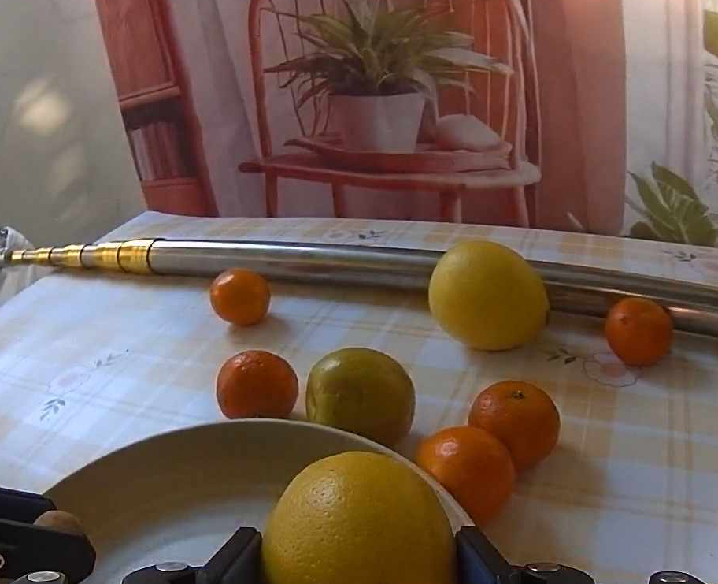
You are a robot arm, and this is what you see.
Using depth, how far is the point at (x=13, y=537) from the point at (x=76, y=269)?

~42.6 cm

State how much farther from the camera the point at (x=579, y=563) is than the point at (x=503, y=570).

~8.5 cm

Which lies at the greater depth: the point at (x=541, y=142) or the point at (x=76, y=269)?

the point at (x=541, y=142)

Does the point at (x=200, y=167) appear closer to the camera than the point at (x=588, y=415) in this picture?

no

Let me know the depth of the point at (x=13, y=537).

~14.2 cm

